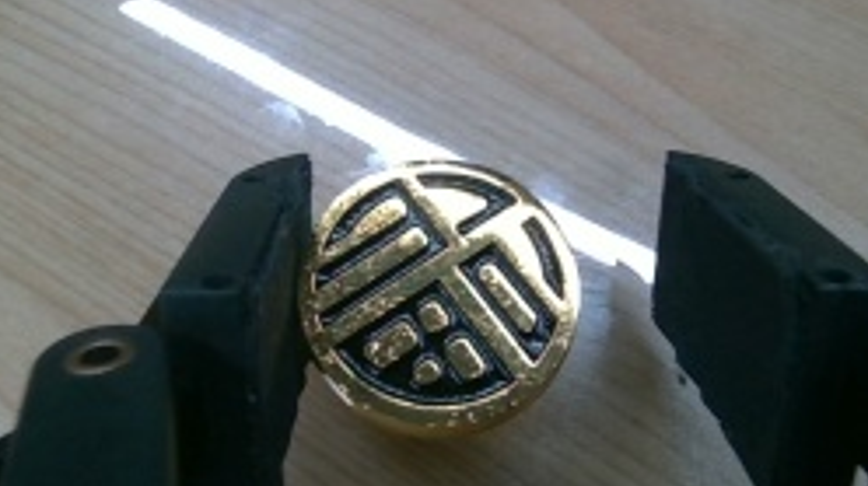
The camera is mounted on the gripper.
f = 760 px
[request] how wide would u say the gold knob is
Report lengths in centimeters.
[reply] 2.8 cm
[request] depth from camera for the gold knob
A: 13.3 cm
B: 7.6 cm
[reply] B: 7.6 cm
